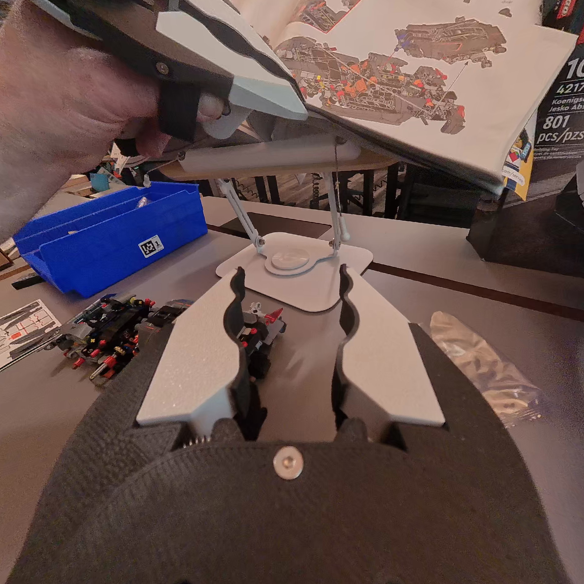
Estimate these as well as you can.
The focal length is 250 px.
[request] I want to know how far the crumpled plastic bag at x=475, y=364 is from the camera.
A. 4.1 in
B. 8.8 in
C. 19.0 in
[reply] B
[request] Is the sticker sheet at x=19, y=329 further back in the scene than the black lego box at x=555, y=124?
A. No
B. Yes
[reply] B
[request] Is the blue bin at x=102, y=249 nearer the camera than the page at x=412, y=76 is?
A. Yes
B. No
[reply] B
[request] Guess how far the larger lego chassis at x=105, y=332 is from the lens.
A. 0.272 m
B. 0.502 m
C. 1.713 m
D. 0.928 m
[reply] A
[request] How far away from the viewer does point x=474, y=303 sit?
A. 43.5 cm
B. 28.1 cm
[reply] B
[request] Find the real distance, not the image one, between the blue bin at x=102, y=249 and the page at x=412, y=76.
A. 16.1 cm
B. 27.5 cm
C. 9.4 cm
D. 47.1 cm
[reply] D
